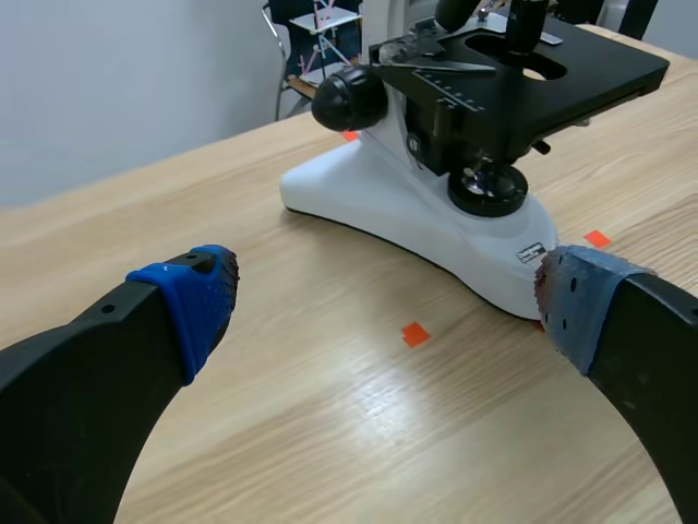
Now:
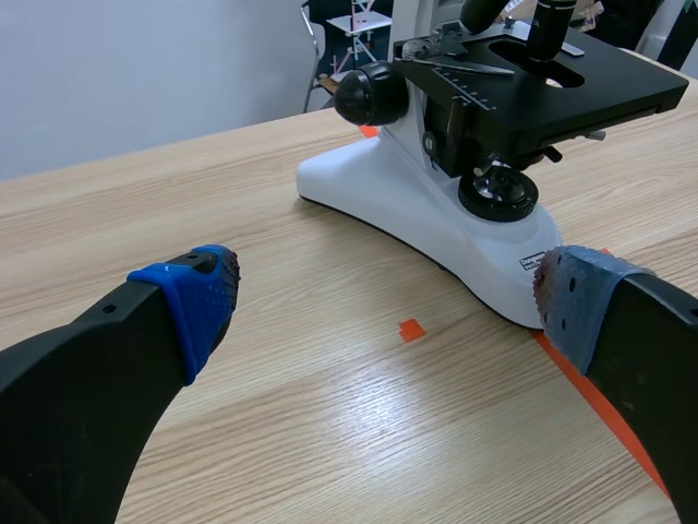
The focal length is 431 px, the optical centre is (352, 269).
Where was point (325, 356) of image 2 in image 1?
[332, 371]
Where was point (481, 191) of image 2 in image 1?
[470, 188]
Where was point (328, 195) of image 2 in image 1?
[315, 205]
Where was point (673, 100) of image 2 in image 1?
[655, 82]
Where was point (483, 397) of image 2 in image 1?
[495, 395]
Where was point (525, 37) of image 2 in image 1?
[501, 30]
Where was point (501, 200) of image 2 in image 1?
[492, 195]
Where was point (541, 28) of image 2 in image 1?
[518, 21]
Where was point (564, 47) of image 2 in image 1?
[542, 37]
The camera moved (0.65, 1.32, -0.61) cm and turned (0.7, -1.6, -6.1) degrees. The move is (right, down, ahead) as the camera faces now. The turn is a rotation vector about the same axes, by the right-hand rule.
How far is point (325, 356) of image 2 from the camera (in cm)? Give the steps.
In image 1: (332, 371)
Lens distortion: small
Without the rotation = (332, 371) rotated by (-0.7, 1.6, 6.1) degrees = (333, 374)
Shift in y = 374 - 356 = 18 px
Pixels from centre = 374 - 269 = 105 px
Depth = (focal length * move down - pixels from centre * move ahead) / shift = (431 * 1.32 - 105 * (-0.61)) / 18 = (568.92 - (-64.05)) / 18 = 632.97 / 18 = 35.2 cm
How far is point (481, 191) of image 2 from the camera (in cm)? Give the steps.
In image 1: (470, 188)
Lens distortion: small
Without the rotation = (470, 188) rotated by (-0.7, 1.6, 6.1) degrees = (491, 206)
Shift in y = 206 - 191 = 15 px
Pixels from centre = 206 - 269 = -63 px
Depth = (focal length * move down - pixels from centre * move ahead) / shift = (431 * 1.32 - (-63) * (-0.61)) / 15 = (568.92 - 38.43) / 15 = 530.49 / 15 = 35.4 cm
